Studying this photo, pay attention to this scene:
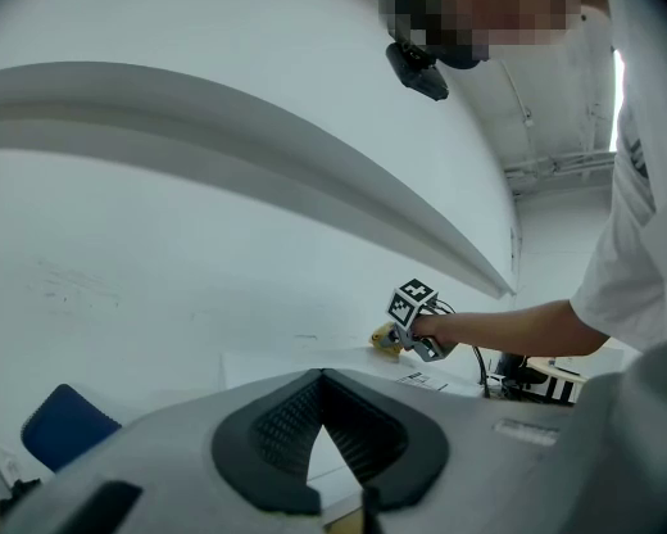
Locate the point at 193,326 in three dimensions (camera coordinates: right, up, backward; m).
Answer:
(-0.322, -0.136, -0.365)

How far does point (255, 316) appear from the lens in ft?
1.498

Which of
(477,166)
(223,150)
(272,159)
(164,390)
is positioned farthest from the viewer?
(477,166)

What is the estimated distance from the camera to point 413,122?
2.094ft

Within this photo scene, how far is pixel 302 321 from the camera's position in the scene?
0.533m

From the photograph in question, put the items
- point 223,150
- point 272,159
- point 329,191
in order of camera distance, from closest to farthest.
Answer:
1. point 223,150
2. point 272,159
3. point 329,191

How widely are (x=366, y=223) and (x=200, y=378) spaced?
70.0 cm

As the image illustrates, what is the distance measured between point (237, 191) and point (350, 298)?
470mm

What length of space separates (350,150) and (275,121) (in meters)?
0.203

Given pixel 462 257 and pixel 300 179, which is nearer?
pixel 300 179

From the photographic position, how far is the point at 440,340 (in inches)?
13.73

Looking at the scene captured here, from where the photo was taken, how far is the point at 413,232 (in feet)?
2.917

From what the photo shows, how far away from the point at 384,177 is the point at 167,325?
0.706 m

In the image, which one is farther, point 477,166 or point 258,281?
point 477,166

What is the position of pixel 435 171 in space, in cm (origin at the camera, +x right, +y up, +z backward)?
(41.4, 38.6, -70.6)

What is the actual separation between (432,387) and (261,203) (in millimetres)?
566

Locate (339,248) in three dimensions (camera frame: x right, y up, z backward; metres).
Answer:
(0.019, 0.060, -0.624)

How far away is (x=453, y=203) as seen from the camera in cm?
79.7

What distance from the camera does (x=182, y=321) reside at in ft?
1.159

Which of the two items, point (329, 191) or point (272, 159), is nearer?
point (272, 159)

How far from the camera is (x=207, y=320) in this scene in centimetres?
38.6

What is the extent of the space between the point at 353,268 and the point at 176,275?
0.517m

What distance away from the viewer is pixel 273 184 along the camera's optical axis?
0.502 meters
